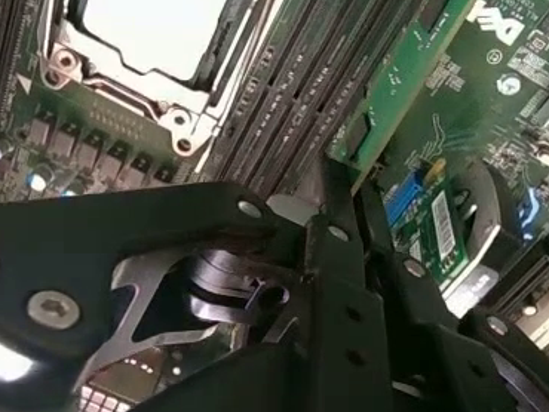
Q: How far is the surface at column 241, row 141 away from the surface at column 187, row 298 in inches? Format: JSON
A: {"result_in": 5.0}
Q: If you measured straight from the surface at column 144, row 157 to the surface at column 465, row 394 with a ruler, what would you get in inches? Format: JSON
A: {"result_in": 7.3}
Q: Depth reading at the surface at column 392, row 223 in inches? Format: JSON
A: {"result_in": 9.0}
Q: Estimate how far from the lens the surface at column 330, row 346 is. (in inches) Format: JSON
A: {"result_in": 3.3}
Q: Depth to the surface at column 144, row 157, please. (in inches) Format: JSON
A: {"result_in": 9.6}
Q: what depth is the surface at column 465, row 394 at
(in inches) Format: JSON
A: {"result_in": 3.4}
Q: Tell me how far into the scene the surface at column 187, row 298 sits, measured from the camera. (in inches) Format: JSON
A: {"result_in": 4.4}
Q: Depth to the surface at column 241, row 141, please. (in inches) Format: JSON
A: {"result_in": 9.1}
